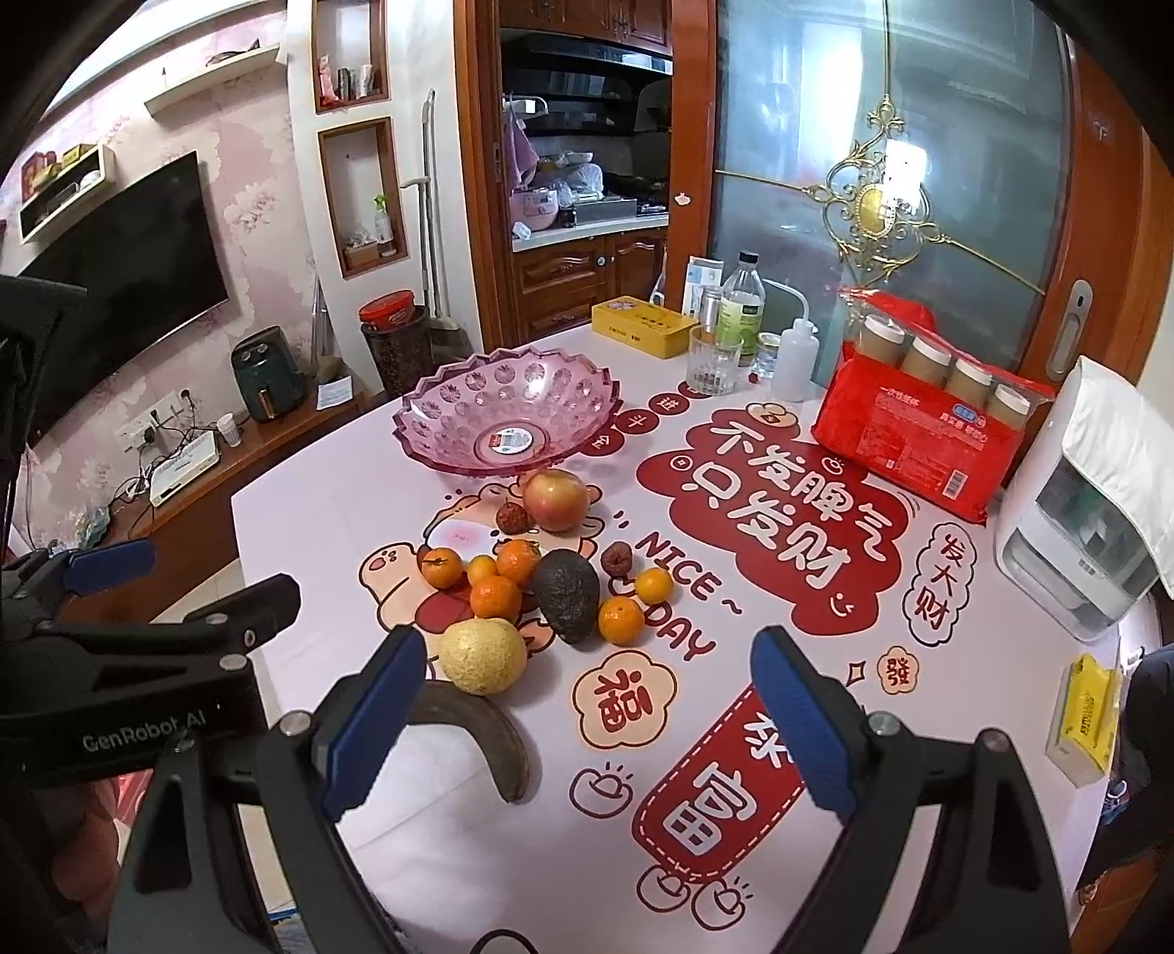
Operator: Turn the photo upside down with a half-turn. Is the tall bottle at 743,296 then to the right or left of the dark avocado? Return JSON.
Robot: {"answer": "left"}
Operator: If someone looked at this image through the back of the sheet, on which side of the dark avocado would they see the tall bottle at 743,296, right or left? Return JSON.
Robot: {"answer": "left"}
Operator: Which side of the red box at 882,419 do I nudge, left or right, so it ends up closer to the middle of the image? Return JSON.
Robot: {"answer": "right"}
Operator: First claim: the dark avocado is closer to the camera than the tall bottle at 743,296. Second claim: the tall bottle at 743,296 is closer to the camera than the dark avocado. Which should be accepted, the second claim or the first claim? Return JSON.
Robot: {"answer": "the first claim"}
